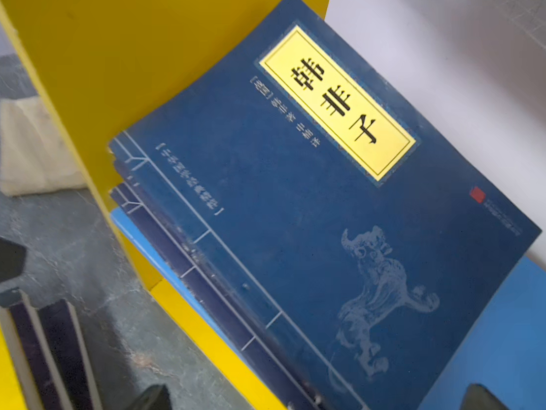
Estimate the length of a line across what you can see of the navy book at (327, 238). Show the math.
Real size ≈ 18.1 cm
Opposite edges: (178, 94), (450, 356)
Size in pixels = sqrt((450 - 178)^2 + (356 - 94)^2) = 378 px
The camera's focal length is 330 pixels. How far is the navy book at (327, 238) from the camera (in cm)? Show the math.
Distance = focal length * real size / size in pixels = 330 * 18.1 / 378 = 15.8 cm
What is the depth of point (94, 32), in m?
0.13
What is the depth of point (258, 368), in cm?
16.6
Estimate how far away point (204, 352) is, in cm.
30.3
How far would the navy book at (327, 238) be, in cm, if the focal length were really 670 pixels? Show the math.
Distance = focal length * real size / size in pixels = 670 * 18.1 / 378 = 32.1 cm
